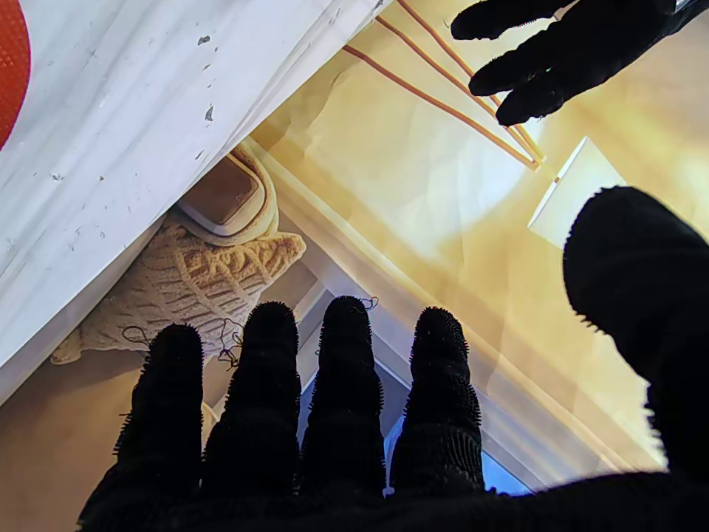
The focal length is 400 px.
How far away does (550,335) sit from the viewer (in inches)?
25.22

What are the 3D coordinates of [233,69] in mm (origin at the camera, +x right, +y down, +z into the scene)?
(-99, -160, 321)

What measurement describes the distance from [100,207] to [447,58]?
613mm

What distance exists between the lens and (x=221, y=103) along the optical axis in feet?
1.14

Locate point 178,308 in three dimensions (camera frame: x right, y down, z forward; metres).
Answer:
(-0.223, 0.054, 0.496)

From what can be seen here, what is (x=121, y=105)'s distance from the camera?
0.750 feet

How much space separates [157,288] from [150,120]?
0.919ft

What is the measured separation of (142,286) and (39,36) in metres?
0.38

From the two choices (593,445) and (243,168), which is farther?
(593,445)

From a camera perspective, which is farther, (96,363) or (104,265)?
(96,363)

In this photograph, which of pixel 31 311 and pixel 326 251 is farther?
pixel 326 251

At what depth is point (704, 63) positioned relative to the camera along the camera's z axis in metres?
0.88

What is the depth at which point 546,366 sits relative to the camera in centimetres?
62.7

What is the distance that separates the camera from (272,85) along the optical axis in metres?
0.43

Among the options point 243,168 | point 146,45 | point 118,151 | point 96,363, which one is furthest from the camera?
point 243,168

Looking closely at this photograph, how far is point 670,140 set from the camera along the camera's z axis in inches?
31.50

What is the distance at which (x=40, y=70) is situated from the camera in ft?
0.54

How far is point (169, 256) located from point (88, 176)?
0.27 m

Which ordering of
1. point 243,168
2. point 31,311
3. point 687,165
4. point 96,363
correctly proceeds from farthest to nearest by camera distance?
point 687,165 → point 243,168 → point 96,363 → point 31,311

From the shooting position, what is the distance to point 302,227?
22.07 inches

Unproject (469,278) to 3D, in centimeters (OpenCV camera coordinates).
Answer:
(17.1, 1.8, 62.0)

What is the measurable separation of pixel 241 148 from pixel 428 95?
32.0 centimetres

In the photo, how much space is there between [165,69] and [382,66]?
19.12 inches
